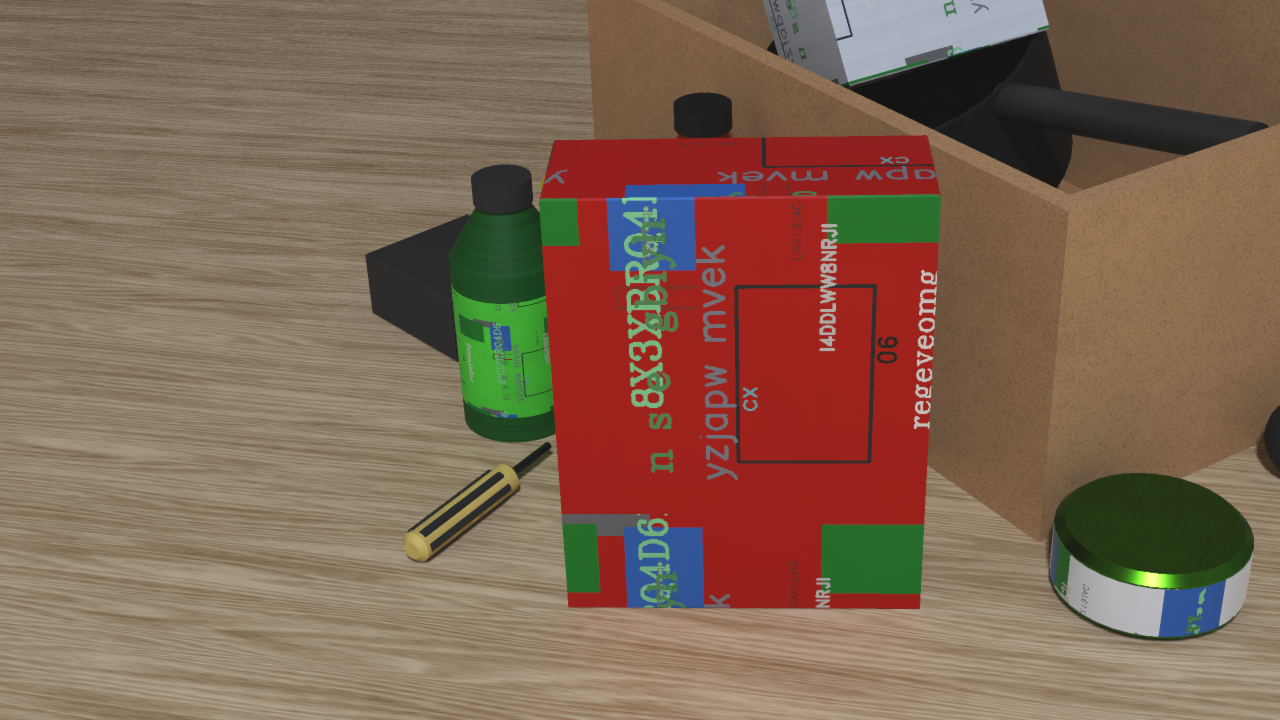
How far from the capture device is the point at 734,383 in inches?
28.98

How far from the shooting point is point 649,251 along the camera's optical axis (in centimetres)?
70.8

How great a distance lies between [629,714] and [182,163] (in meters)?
0.673

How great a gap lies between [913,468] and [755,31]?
440mm

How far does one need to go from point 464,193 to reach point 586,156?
1.544 ft

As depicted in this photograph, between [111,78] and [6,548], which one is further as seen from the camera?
[111,78]

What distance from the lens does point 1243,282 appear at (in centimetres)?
83.1

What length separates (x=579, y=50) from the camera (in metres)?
1.425

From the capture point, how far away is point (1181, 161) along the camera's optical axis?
0.784 m

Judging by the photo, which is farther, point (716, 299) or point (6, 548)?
point (6, 548)

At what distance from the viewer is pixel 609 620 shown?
0.791m

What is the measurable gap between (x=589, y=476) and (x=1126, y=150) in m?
0.510

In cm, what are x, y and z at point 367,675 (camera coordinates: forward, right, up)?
(76.5, -11.7, -13.6)

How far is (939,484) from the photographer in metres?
0.874

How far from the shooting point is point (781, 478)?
0.758 meters

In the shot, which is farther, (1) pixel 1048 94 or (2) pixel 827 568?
(1) pixel 1048 94

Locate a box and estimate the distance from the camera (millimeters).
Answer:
[742, 368], 732 millimeters

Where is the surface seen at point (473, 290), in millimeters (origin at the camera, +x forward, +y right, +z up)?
(883, -83, 34)

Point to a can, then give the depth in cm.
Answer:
(1151, 556), 75.9 cm
